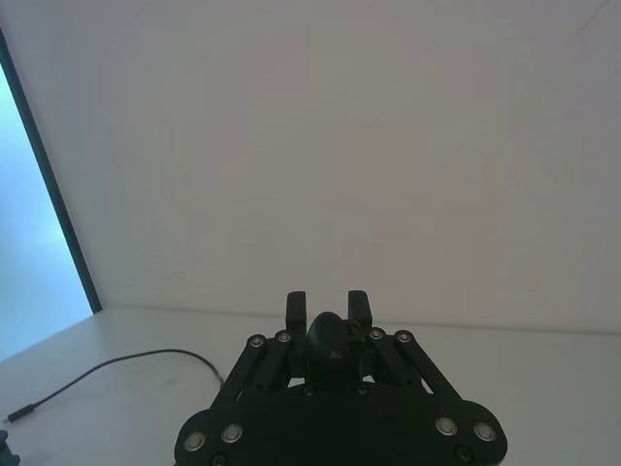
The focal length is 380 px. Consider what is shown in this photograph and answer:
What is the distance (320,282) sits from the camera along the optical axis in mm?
661

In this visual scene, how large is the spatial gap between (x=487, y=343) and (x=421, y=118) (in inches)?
12.91

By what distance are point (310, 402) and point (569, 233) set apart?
1.688 ft

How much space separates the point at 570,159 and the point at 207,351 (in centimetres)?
60.1

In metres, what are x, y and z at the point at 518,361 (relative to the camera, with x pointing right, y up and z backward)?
(0.271, -0.169, -0.496)

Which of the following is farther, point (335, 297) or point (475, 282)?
point (335, 297)

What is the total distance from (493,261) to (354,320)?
1.509 feet

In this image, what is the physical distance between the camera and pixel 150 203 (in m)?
0.737

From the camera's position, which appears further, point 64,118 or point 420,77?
point 64,118

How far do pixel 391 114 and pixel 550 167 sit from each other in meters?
0.214

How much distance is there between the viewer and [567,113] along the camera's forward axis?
0.453m

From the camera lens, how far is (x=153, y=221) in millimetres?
752

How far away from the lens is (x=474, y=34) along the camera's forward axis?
461mm

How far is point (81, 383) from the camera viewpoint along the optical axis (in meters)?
0.615

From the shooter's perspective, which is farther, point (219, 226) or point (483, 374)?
point (219, 226)

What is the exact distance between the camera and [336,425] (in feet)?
0.346

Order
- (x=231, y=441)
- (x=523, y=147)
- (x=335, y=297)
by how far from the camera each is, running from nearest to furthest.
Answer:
(x=231, y=441)
(x=523, y=147)
(x=335, y=297)

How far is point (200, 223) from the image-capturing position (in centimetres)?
71.0

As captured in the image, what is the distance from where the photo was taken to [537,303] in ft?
1.792

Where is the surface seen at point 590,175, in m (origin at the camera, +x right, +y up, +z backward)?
(0.343, 0.071, -0.466)

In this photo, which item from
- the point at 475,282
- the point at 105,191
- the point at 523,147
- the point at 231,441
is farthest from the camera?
the point at 105,191

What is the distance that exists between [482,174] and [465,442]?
47.3 cm

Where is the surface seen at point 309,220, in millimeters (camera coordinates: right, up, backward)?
(-5, 20, -627)
